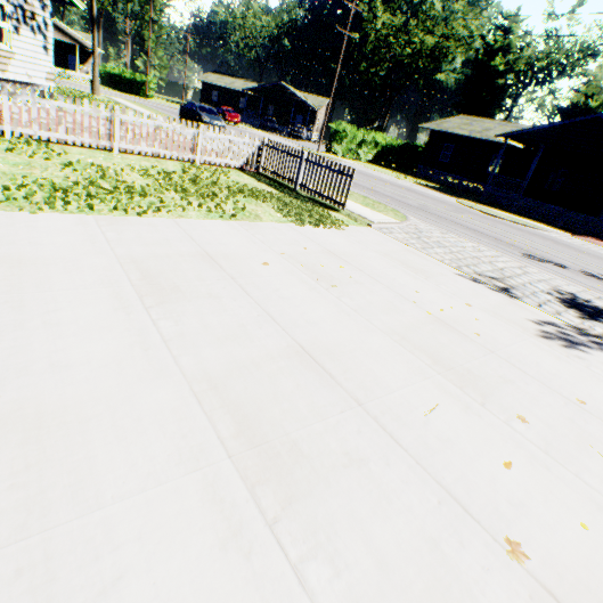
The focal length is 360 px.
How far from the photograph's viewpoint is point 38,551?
179 centimetres

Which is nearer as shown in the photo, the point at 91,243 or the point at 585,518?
the point at 585,518

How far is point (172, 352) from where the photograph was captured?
3.28m

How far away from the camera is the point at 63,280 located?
3894 mm

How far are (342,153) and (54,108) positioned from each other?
1085 inches

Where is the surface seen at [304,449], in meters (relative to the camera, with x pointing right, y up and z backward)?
(0.02, -1.05, -2.69)

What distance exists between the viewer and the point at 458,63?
202 ft

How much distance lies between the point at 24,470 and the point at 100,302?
1918 millimetres

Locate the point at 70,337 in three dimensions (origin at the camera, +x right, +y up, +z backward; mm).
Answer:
(-1971, -298, -3138)

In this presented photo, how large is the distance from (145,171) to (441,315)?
8.00 meters

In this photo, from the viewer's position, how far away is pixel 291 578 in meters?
1.95

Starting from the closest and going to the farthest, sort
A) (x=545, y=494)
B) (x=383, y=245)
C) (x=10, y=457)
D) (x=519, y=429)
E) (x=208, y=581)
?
(x=208, y=581), (x=10, y=457), (x=545, y=494), (x=519, y=429), (x=383, y=245)

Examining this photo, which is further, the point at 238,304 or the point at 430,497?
the point at 238,304

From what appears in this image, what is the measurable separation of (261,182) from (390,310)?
8.32 meters

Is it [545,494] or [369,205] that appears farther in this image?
[369,205]

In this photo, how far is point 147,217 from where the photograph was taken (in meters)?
6.32

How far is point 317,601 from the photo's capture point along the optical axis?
189 cm

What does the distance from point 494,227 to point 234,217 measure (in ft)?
40.8

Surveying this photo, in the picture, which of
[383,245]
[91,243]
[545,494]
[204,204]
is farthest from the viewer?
[383,245]

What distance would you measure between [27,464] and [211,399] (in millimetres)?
1156

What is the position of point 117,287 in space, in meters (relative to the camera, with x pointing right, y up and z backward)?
(-2.02, 0.17, -4.03)

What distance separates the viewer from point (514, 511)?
2644 millimetres

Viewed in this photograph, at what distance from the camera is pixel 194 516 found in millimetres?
2097
